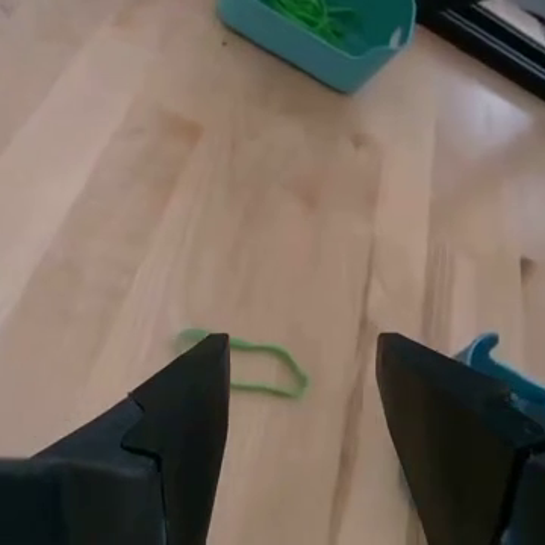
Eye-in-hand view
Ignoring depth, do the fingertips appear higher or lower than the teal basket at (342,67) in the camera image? Lower
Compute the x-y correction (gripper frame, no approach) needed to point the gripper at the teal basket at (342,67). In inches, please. Right 2.2 in; up 3.1 in
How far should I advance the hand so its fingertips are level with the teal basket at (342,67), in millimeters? 319 mm
